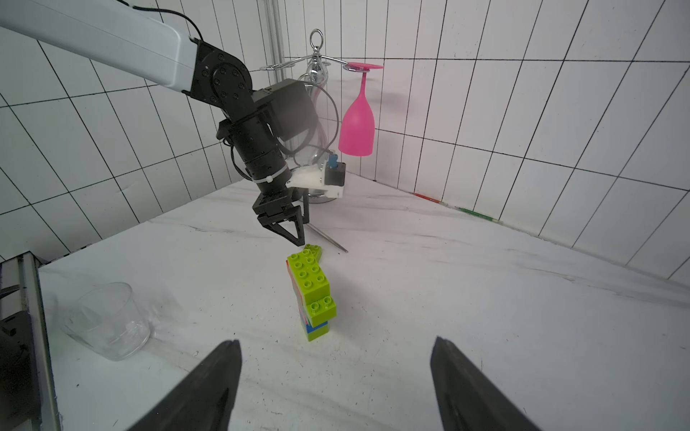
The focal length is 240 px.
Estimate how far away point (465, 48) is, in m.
0.469
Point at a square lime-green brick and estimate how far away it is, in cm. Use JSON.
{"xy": [322, 310], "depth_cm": 27.2}
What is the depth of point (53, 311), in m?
0.395
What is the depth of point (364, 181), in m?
0.711
